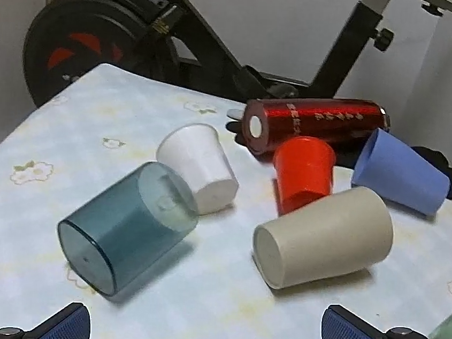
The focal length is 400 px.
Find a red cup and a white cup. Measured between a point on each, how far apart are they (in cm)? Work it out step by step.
Red cup: at (303, 174), depth ≈ 37.1 cm
White cup: at (201, 165), depth ≈ 35.3 cm
Offset in the image plane ≈ 9.5 cm
Depth offset = 37.1 - 35.3 = 1.8 cm
Straight-line distance = √(offset in the image plane² + depth offset²) = √(9.5² + 1.8²) = 9.7 cm
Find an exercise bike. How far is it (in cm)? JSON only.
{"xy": [159, 13], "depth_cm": 82.7}
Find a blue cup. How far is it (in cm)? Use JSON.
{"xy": [399, 174], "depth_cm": 40.4}
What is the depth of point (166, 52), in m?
0.897
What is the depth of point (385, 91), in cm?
109.6
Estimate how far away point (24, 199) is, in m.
0.360
